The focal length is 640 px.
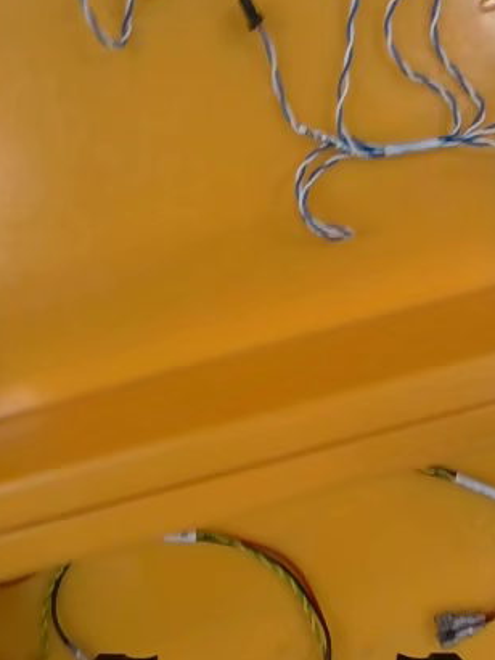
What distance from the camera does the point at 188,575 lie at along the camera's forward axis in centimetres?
27.1

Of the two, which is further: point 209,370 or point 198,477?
point 209,370

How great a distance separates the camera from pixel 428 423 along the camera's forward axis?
7.58 inches

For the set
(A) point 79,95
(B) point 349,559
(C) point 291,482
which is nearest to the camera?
(C) point 291,482

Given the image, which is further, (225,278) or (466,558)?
(466,558)

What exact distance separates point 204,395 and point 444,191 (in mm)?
119

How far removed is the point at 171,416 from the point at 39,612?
0.13 metres

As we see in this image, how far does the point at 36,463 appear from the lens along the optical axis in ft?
0.67

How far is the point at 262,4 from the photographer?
0.23 m

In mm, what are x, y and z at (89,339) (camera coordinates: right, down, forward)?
(-61, 4, 250)

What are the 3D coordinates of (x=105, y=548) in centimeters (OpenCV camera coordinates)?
(-4.5, 6.9, 19.8)

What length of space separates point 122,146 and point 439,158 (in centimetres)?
11.7

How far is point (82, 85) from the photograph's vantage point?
0.760ft

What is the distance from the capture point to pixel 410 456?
0.636 feet

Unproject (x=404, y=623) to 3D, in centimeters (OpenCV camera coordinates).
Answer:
(7.1, 13.4, 27.8)

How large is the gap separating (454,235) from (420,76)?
0.195 ft

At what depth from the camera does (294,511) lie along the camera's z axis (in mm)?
266

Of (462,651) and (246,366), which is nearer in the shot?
(246,366)

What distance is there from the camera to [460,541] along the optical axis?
0.27 metres

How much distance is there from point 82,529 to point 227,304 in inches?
3.89

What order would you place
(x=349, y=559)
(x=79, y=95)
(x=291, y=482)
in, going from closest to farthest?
(x=291, y=482) < (x=79, y=95) < (x=349, y=559)

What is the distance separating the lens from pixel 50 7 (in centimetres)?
22.7

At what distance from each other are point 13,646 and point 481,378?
0.760 ft
